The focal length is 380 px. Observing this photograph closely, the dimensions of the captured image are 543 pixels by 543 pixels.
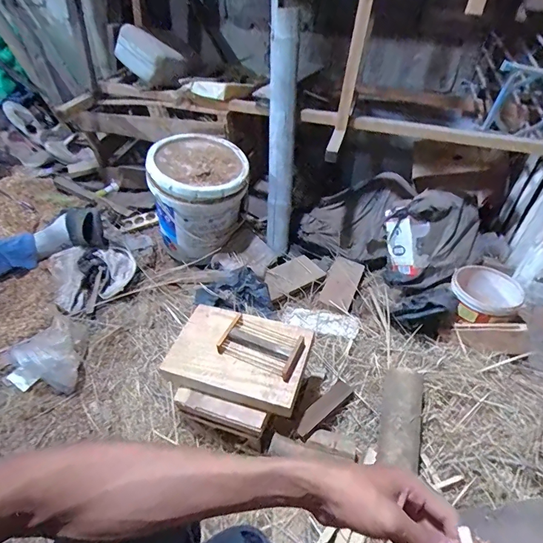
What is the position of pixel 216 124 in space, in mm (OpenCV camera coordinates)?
(-174, -465, 1207)

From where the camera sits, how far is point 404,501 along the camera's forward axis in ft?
1.048

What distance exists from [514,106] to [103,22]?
5.021 ft

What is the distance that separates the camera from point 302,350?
796 millimetres

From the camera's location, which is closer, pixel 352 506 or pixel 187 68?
pixel 352 506

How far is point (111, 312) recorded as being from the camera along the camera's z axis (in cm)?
106.2

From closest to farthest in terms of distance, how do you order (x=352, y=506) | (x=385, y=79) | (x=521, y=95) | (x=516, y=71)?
(x=352, y=506) < (x=516, y=71) < (x=521, y=95) < (x=385, y=79)

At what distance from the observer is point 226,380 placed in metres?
0.769

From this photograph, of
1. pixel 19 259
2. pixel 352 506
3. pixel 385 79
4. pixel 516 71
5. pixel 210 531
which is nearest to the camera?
pixel 352 506

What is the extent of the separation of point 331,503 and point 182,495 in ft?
0.395

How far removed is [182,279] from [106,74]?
93.2 centimetres

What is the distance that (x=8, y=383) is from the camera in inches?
35.66

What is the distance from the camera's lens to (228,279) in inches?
44.96

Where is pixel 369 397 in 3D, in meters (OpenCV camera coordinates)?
(0.240, 0.306, 0.927)

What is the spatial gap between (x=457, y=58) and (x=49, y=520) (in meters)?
1.670

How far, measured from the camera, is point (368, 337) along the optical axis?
3.415ft

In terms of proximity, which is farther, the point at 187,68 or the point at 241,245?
the point at 187,68

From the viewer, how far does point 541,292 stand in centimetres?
114.4

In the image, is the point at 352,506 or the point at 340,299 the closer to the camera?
the point at 352,506

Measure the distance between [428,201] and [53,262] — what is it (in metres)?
1.152

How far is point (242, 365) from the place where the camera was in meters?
0.785

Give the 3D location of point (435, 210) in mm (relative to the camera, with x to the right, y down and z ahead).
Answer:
(496, -184, 1154)

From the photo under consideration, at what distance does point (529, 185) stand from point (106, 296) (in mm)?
1332
